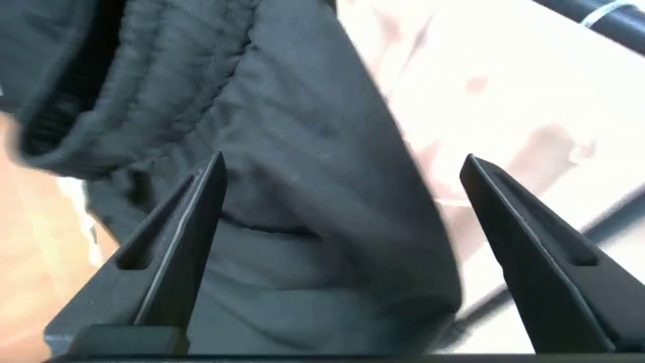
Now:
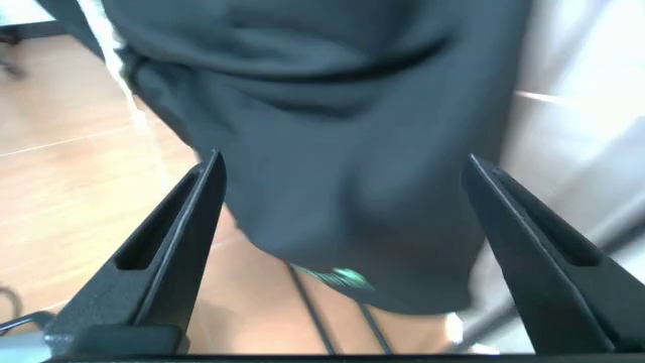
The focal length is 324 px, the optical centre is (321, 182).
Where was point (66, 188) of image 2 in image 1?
out of view
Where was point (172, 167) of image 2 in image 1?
[48, 199]
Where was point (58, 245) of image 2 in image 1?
out of view
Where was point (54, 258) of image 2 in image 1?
out of view
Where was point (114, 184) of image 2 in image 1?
out of view
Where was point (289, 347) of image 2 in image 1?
out of view
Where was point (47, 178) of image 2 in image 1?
out of view
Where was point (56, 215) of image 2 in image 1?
out of view
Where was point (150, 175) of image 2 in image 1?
[16, 210]
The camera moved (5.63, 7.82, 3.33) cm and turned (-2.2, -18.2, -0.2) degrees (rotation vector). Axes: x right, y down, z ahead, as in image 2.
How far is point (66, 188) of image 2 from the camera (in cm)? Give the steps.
In image 1: out of view, so can't triangulate
Depth ≈ 130.7 cm
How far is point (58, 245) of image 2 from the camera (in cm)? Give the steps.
In image 1: out of view, so can't triangulate
Depth ≈ 115.4 cm
